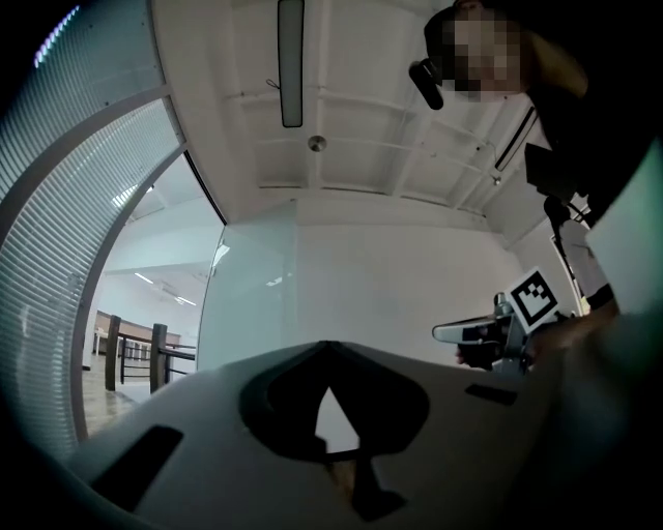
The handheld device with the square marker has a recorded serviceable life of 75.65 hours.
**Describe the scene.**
A wide-angle view looks up into a white room with ceiling beams and a long light fixture. A person in dark clothing leans in at the upper right, near a handheld device bearing a black-and-white square marker. On the left, ribbed translucent panels frame an opening onto another area with dark railing posts.

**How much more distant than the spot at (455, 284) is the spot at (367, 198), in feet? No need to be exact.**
3 feet

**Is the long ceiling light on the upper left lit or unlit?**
It looks unlit.

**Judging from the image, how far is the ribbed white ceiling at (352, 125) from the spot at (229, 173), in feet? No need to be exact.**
6 feet

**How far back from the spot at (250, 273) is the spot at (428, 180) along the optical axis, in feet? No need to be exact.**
4 feet

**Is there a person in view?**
Yes, at the upper right.

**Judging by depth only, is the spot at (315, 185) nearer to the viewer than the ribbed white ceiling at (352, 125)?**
no

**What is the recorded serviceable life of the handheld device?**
75.65 hours

